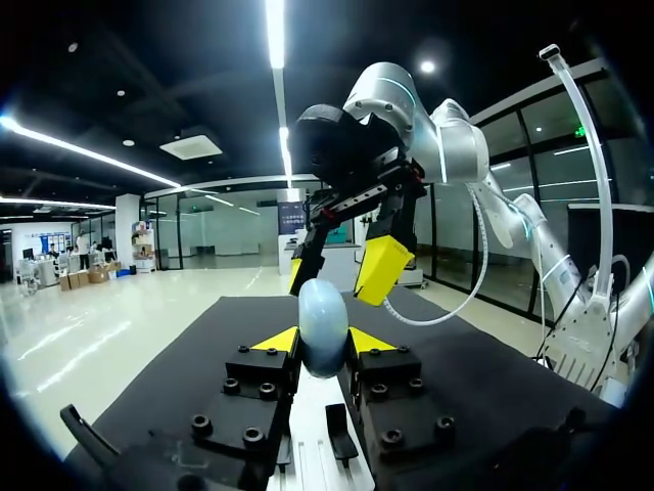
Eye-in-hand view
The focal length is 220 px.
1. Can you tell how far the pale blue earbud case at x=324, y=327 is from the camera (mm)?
98 mm
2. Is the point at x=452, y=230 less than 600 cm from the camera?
yes
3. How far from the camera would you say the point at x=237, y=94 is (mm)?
2156 mm
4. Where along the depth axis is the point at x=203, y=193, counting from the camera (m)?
4.837 m
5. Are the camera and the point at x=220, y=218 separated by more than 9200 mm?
no
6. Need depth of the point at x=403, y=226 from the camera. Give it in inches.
4.8 in
